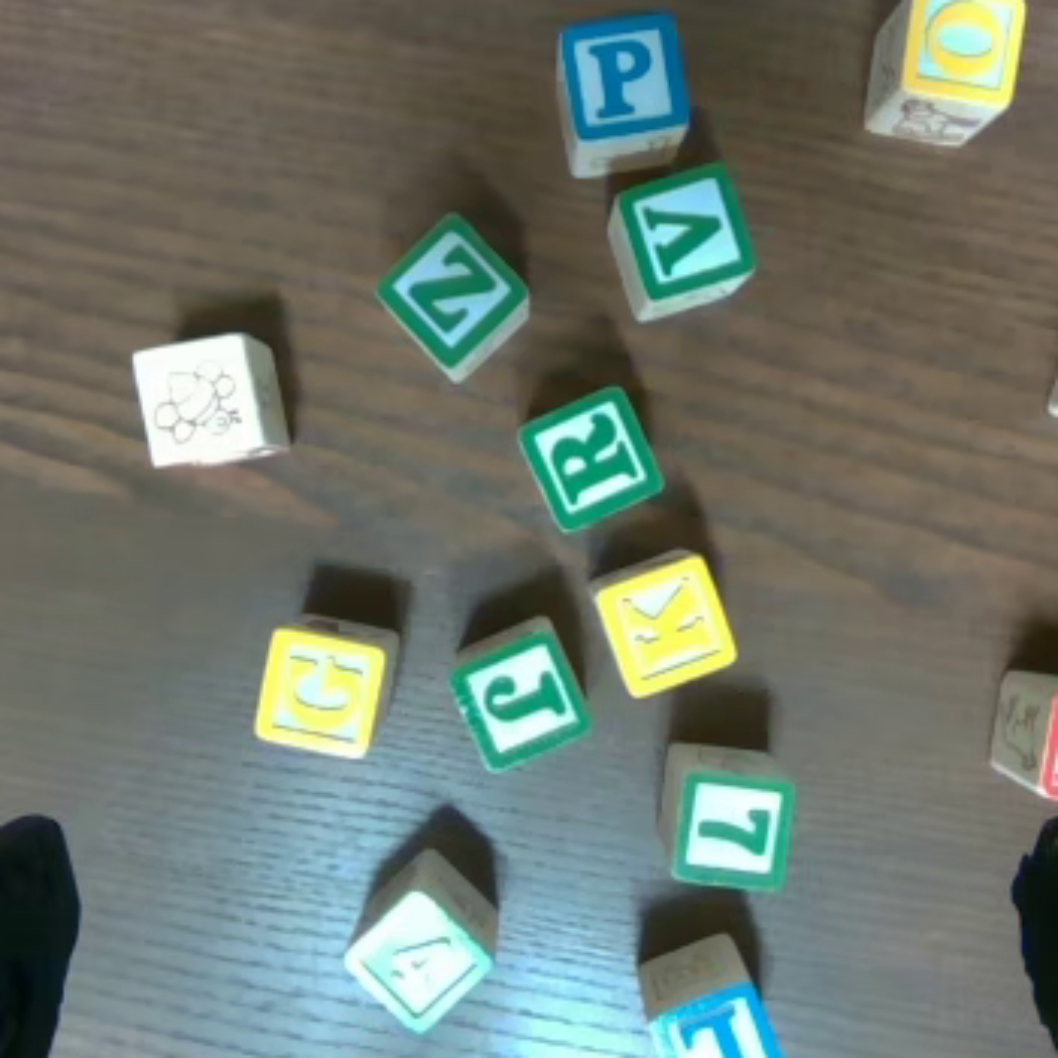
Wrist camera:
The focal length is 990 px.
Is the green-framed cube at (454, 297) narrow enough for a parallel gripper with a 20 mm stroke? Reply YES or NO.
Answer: NO.
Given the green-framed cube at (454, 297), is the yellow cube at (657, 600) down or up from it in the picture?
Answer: Down.
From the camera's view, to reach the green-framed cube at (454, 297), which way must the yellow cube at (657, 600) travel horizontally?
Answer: Left.
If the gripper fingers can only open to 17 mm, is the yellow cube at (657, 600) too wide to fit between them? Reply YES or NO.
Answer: YES.
